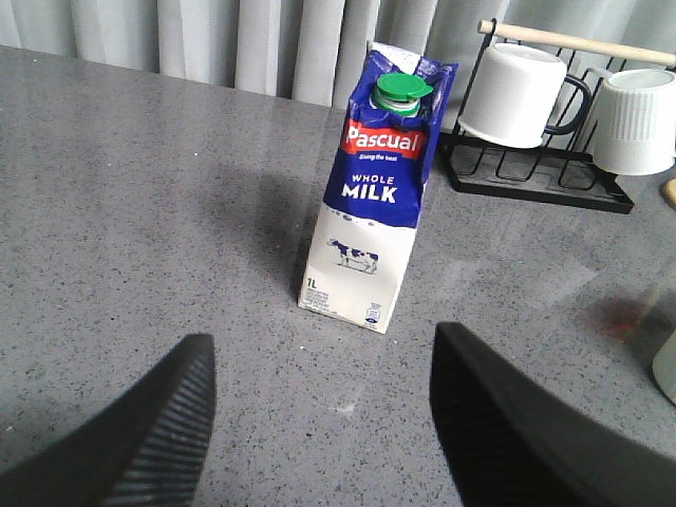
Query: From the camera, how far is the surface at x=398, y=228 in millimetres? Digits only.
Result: 357
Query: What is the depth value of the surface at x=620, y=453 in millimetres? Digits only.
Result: 68
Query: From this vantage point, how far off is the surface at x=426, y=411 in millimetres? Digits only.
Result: 367
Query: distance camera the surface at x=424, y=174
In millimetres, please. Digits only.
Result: 344
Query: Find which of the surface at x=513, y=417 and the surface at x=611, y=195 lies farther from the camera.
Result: surface at x=611, y=195
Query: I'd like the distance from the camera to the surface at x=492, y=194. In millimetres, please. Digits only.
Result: 640
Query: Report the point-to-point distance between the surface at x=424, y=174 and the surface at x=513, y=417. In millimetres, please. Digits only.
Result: 276
